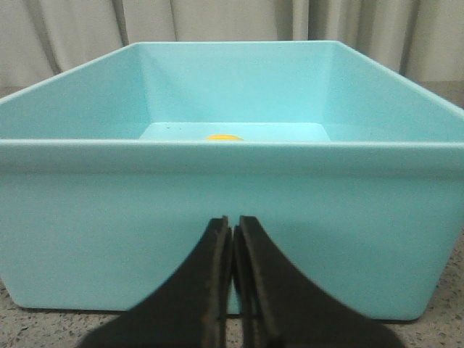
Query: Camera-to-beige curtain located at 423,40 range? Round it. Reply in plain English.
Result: The beige curtain located at 423,40 has a depth from the camera of 65 cm.
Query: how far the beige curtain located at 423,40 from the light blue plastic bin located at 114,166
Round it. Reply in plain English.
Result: The light blue plastic bin located at 114,166 lies at a distance from the beige curtain located at 423,40 of about 68 cm.
